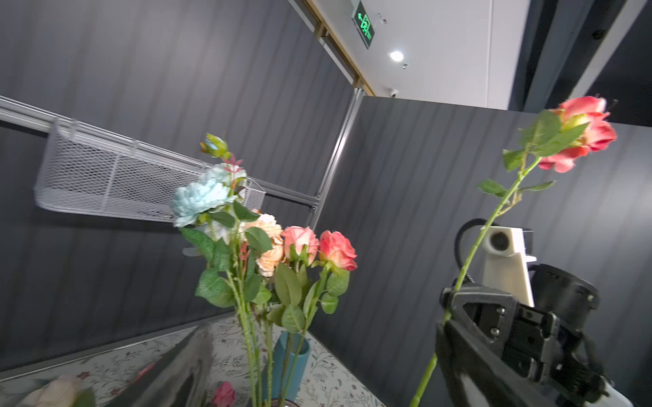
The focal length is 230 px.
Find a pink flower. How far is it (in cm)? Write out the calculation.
Position in the image: (338, 252)
Endpoints: (320, 249), (354, 251)
Apparent span = √((354 - 320)² + (251 - 249)²) = 34 px
True span ≈ 6.2 cm
Depth = focal length × true span / apparent span = 230 × 6.2 / 34 = 41.9 cm
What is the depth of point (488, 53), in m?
1.981
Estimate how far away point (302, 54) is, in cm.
70.8
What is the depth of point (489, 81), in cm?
230.2
